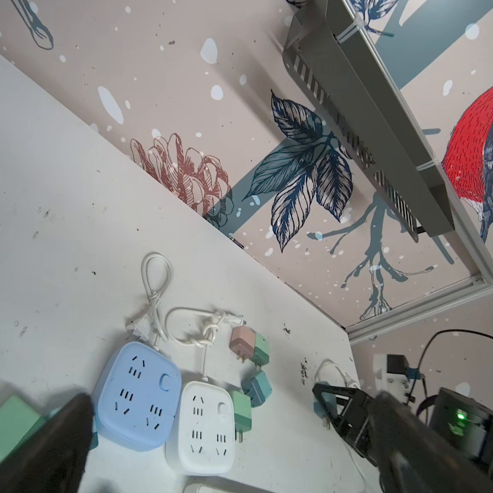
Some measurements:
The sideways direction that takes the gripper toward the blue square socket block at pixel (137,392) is left.
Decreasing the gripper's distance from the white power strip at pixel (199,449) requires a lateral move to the left.
